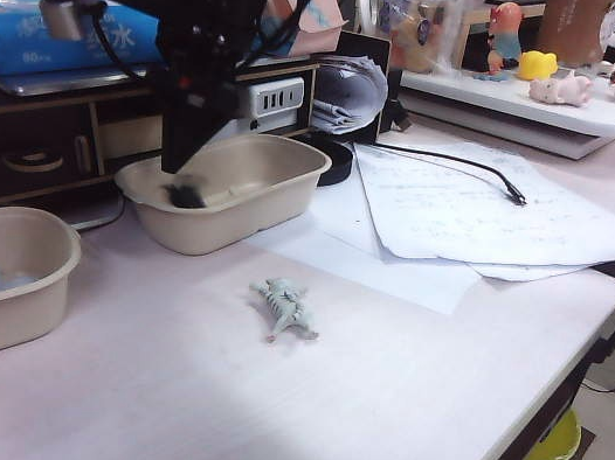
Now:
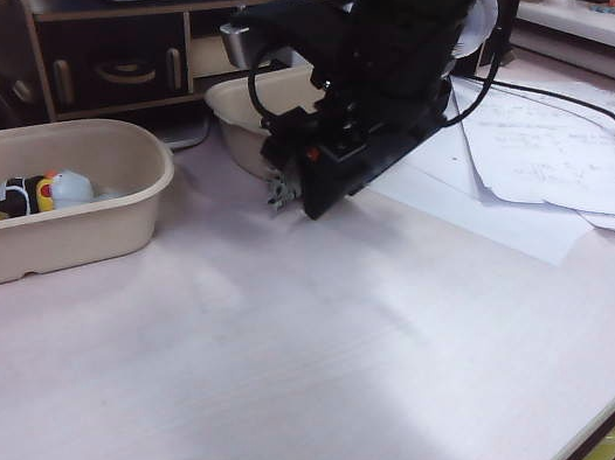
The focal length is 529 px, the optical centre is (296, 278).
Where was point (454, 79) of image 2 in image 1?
[357, 147]
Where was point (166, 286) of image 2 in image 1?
[77, 367]
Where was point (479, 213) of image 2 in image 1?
[380, 270]
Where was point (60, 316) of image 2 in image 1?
out of view
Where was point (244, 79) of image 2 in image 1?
[155, 159]
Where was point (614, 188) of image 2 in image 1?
[499, 239]
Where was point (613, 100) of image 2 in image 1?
[499, 158]
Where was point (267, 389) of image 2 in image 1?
out of view
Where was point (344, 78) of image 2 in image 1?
moved
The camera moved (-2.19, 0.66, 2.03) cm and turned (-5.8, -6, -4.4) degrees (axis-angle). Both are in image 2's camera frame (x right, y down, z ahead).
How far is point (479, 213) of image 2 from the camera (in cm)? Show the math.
In image 1: (380, 270)
Lens distortion: small
Corrected for the turn = (380, 270) rotated by (5.8, 6, 4.4) degrees = (441, 224)
Disparity in x = 441 − 479 = -38 px
Pixels from centre = 441 − 296 = 145 px
Depth = (focal length × move right − pixels from centre × move ahead) / disparity = (529 × (-2.19) − 145 × 2.03) / (-38) = (-1158.51 − 294.35) / (-38) = -1452.86 / (-38) = 38.2 cm
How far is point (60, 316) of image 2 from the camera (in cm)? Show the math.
In image 1: out of view, so can't triangulate
Depth ≈ 28.2 cm
